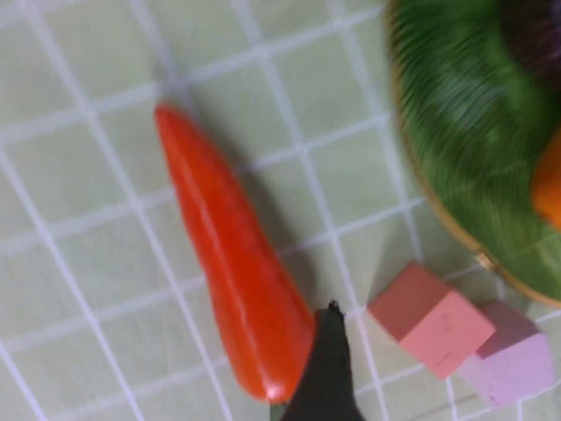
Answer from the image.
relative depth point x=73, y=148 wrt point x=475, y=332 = -0.04 m
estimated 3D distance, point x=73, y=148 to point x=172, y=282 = 0.08 m
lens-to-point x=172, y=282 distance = 0.25 m
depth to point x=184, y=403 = 0.26 m
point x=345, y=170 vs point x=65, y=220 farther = Point x=345, y=170
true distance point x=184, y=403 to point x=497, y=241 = 0.18 m
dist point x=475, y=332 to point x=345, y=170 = 0.10 m
